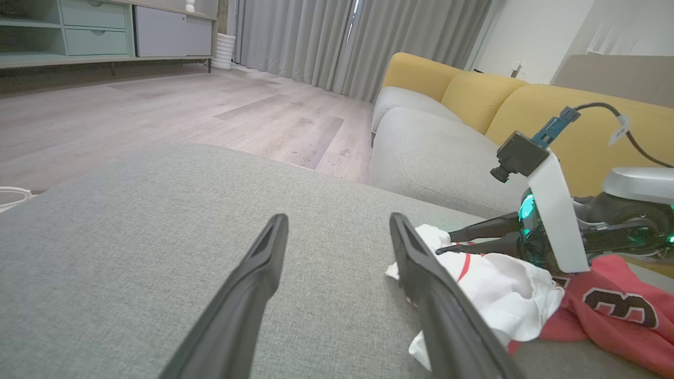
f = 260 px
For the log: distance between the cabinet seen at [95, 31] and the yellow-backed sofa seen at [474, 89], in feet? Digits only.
7.9
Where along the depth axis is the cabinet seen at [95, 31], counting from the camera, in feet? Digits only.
4.6
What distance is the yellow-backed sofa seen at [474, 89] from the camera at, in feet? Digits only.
5.9
